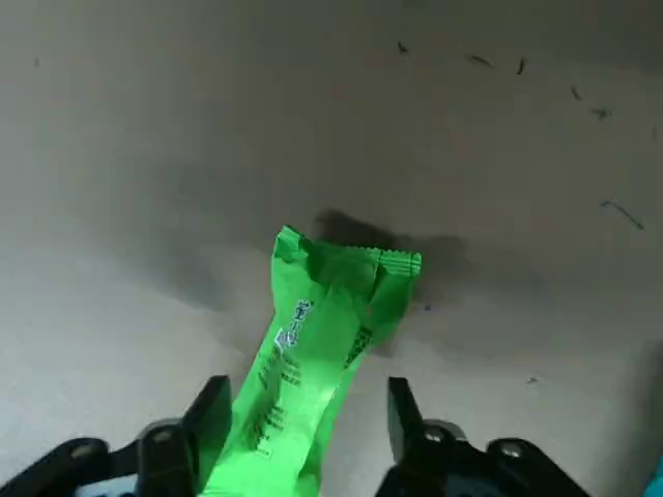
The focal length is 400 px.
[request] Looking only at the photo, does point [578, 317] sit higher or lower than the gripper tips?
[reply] Higher.
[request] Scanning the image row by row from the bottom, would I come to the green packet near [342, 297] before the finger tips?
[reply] Nope.
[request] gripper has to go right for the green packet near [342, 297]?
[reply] Yep.
